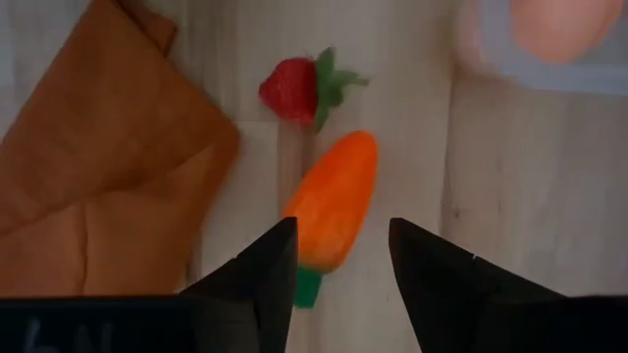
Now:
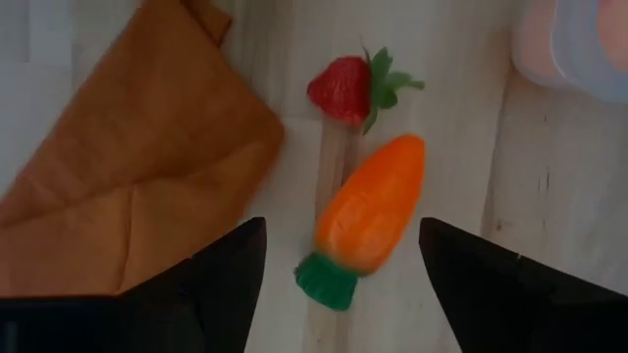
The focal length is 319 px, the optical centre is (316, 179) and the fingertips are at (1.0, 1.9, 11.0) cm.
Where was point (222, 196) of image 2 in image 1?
[179, 204]
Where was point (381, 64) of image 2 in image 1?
[325, 64]
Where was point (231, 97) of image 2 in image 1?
[182, 106]
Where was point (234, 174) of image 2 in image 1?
[190, 180]
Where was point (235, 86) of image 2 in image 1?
[186, 94]
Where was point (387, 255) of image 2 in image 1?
[346, 252]
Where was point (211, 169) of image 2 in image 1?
[166, 177]
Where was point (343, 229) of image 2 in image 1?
[302, 228]
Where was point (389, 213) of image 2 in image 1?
[345, 209]
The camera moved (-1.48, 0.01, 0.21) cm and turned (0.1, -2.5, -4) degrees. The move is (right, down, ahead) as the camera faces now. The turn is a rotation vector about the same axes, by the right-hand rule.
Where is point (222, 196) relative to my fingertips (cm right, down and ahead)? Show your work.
Match in image 1: (179, 204)
Lens distortion: small
With the camera's turn undone = (179, 204) rotated by (-0.1, 2.5, 4) degrees = (194, 195)
Disparity in x = 194 − 222 = -28 px
Pixels from centre = 194 − 316 = -122 px
Depth = (focal length × move right − pixels from centre × move ahead) / disparity = (319 × (-1.48) − (-122) × 0.21) / (-28) = (-472.12 − (-25.62)) / (-28) = -446.5 / (-28) = 15.9 cm
Right of the camera = (x − centre x) × depth / focal length = (222 − 316) × 15.9 / 319 = -4.7 cm
Down from the camera = (y − centre y) × depth / focal length = (196 − 179) × 15.9 / 319 = 0.8 cm
From the fingertips = (right, down, depth) − fingertips = (-4.7, 0.8, 15.9) − (1.0, 1.9, 11.0) = (-5.7, -1.1, 4.9) cm
Would the fingertips close on that exact spot? no
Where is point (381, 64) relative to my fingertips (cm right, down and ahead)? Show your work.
Match in image 1: (325, 64)
Lens distortion: small
With the camera's turn undone = (325, 64) rotated by (-0.1, 2.5, 4) degrees = (347, 66)
Disparity in x = 347 − 381 = -34 px
Pixels from centre = 347 − 316 = 31 px
Depth = (focal length × move right − pixels from centre × move ahead) / disparity = (319 × (-1.48) − 31 × 0.21) / (-34) = (-472.12 − 6.51) / (-34) = -478.63 / (-34) = 14.1 cm
Right of the camera = (x − centre x) × depth / focal length = (381 − 316) × 14.1 / 319 = 2.9 cm
Down from the camera = (y − centre y) × depth / focal length = (64 − 179) × 14.1 / 319 = -5.1 cm
From the fingertips = (right, down, depth) − fingertips = (2.9, -5.1, 14.1) − (1.0, 1.9, 11.0) = (1.9, -7.0, 3.1) cm
Would the fingertips close on that exact spot? no
